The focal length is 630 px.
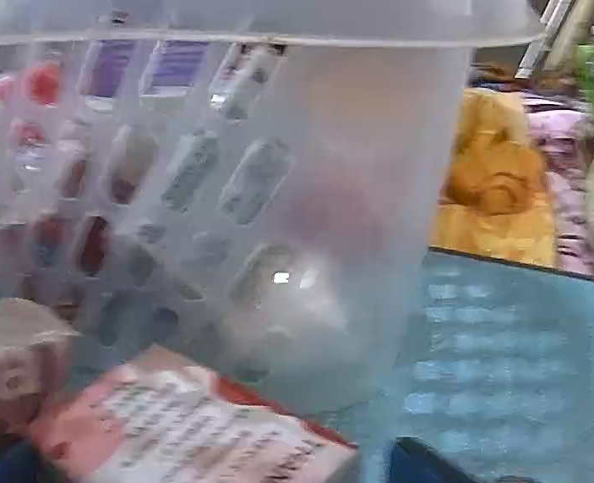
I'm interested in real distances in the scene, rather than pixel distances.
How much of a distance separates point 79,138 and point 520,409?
15.1cm

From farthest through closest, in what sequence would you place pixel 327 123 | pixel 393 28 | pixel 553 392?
pixel 553 392 → pixel 327 123 → pixel 393 28

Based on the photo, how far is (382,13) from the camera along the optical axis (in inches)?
4.21

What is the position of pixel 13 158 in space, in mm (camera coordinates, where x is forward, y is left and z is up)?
(154, 74, 23)

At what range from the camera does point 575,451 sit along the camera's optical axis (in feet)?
0.561

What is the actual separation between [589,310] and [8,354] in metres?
0.212

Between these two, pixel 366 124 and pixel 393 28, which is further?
pixel 366 124

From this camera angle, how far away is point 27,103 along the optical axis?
0.466 feet

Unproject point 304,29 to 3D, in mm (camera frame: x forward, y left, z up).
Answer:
(110, -2, 38)

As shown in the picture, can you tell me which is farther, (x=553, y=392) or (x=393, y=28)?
(x=553, y=392)

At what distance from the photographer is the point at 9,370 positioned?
4.65 inches

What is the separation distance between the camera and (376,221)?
0.146 meters

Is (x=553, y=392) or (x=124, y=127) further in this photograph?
(x=553, y=392)

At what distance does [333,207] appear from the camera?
142 mm

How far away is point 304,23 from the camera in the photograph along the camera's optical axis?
0.109 metres

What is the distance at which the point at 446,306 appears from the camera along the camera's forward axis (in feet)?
0.769

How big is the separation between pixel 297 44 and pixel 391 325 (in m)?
0.088

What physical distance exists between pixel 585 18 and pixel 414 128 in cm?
164.3

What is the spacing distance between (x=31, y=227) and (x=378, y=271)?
0.314 ft

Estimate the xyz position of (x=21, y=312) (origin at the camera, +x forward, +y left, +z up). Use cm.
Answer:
(13.1, 6.1, -1.5)

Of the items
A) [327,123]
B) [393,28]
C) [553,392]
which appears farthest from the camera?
[553,392]

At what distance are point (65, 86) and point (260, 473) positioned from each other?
0.318ft

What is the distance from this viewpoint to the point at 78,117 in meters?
0.140
